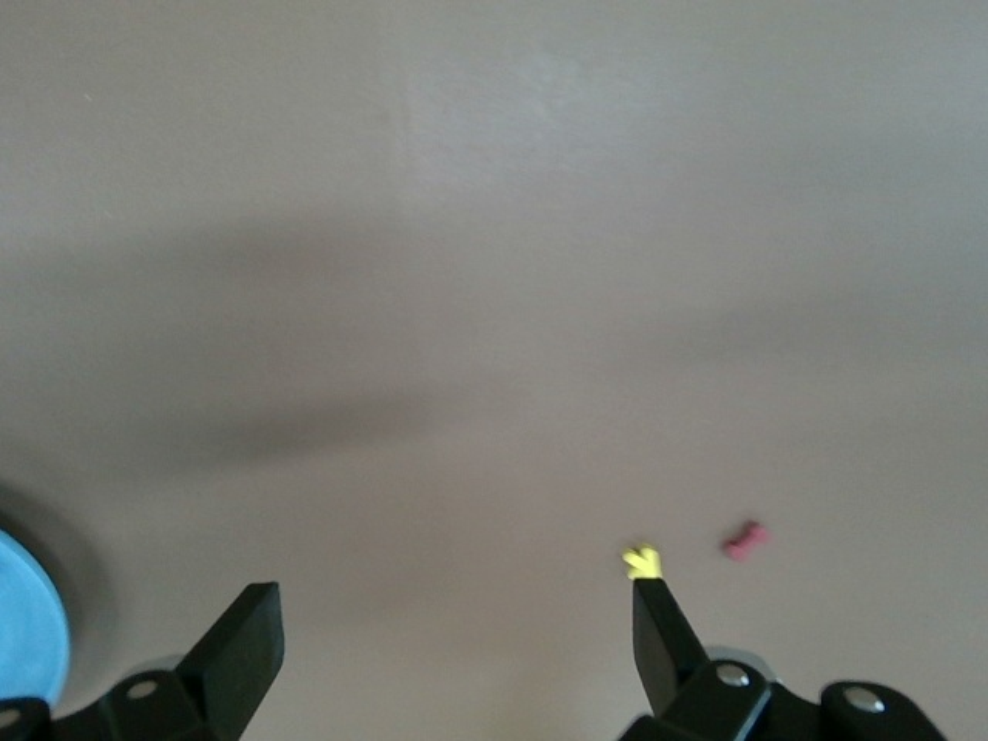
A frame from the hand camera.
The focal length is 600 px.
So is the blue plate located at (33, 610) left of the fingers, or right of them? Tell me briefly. Left.
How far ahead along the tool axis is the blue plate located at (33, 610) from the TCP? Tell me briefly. Looks like 7.6 in.
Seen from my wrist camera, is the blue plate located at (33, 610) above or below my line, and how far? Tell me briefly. Move 4.3 in down.
